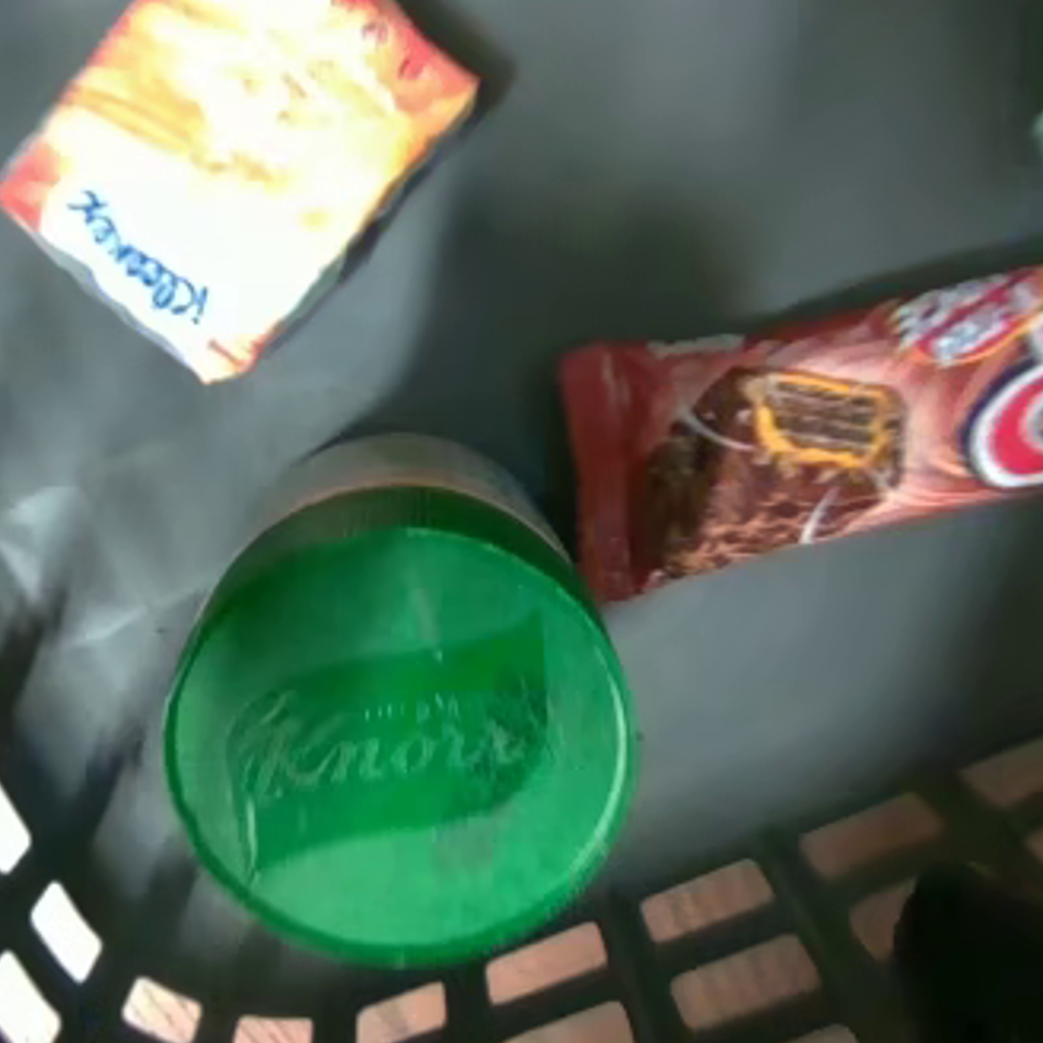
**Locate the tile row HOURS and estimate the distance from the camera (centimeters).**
no tile row HOURS in this image

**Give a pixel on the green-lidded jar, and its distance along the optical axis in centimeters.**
(399, 742), 14.2cm

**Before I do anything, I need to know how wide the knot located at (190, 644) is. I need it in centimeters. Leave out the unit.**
knot not found

